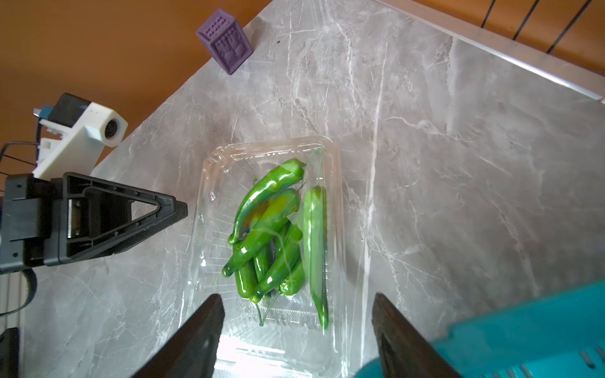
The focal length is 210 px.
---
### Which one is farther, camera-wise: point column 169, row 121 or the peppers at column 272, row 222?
Measured from the camera, the farther of point column 169, row 121 and the peppers at column 272, row 222 is point column 169, row 121.

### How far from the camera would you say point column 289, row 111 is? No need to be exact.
Along the camera's viewing axis, point column 289, row 111 is 29 cm out.

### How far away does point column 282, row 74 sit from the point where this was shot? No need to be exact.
The distance from the camera to point column 282, row 74 comes out to 32 cm.

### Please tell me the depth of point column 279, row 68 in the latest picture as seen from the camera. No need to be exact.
The picture puts point column 279, row 68 in the latest picture at a depth of 33 cm.

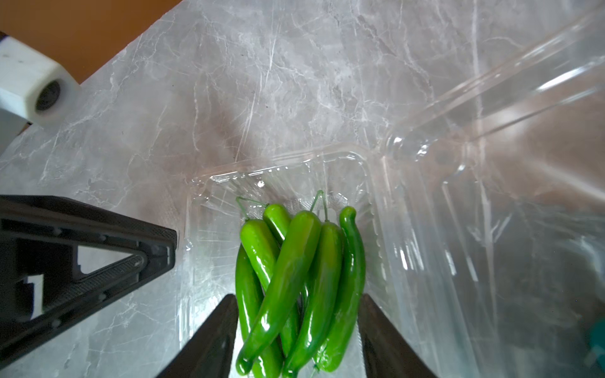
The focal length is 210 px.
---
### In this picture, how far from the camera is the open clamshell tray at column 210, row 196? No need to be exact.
The open clamshell tray at column 210, row 196 appears at a camera distance of 21 cm.

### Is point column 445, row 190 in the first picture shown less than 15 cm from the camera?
No

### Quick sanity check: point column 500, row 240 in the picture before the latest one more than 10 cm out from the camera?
Yes

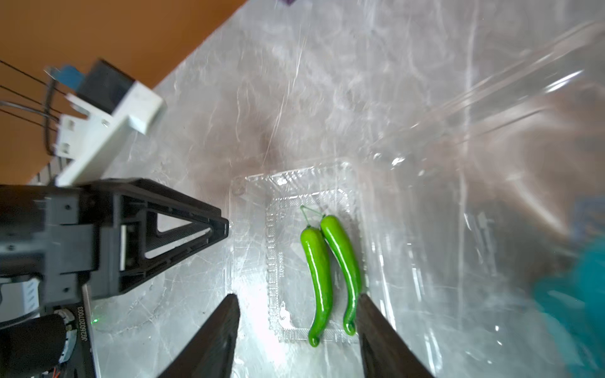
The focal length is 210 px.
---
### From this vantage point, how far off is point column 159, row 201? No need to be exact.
The z-distance from the camera to point column 159, row 201 is 15 cm.

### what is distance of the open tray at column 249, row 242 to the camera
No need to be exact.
From the viewpoint of this photo, the open tray at column 249, row 242 is 25 cm away.

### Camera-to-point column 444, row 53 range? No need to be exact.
In camera coordinates, point column 444, row 53 has a depth of 24 cm.

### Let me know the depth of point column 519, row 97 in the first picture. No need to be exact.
The distance between the lens and point column 519, row 97 in the first picture is 21 cm.

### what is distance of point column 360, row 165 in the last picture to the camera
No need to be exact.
The camera sees point column 360, row 165 in the last picture at a depth of 24 cm.

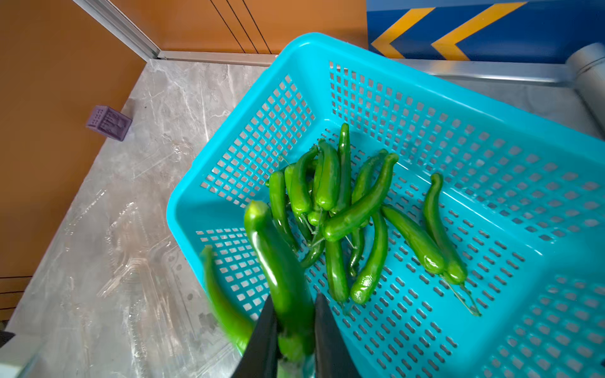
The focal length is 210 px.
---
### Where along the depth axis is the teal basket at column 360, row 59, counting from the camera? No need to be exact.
From the viewpoint of this photo, the teal basket at column 360, row 59 is 21 cm away.

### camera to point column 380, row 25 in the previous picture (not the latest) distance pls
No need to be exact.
As far as I can tell, point column 380, row 25 in the previous picture (not the latest) is 27 cm from the camera.

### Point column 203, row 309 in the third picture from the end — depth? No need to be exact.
Seen from the camera, point column 203, row 309 in the third picture from the end lies at a depth of 18 cm.

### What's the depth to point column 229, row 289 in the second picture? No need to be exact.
From the lens, point column 229, row 289 in the second picture is about 18 cm away.

